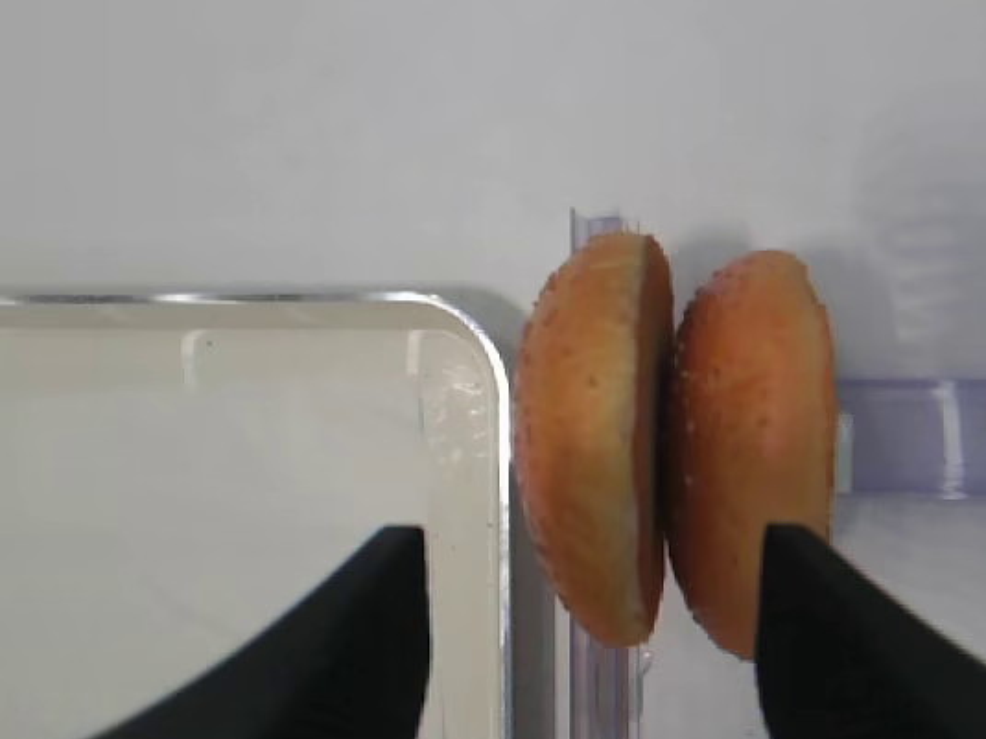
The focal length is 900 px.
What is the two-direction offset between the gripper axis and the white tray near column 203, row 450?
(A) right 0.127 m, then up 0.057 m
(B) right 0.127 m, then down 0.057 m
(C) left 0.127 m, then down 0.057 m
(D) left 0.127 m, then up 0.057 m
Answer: C
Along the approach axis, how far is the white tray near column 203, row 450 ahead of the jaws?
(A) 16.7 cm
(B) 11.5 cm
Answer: A
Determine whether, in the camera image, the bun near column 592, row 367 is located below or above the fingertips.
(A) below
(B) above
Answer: B
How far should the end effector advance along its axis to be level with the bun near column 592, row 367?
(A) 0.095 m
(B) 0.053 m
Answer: B
